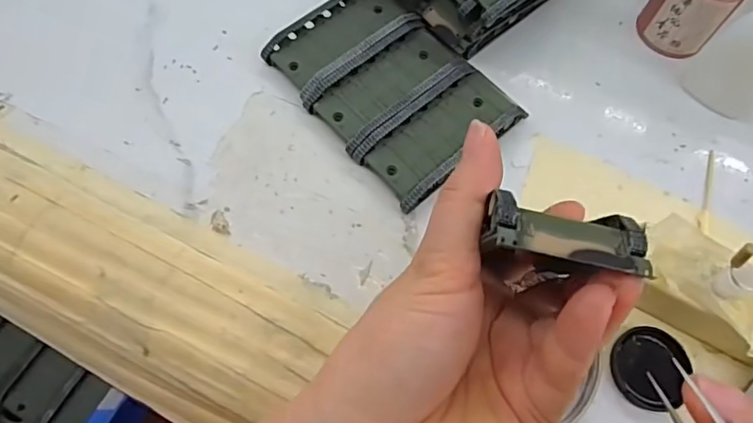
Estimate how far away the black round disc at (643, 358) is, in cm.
25.9
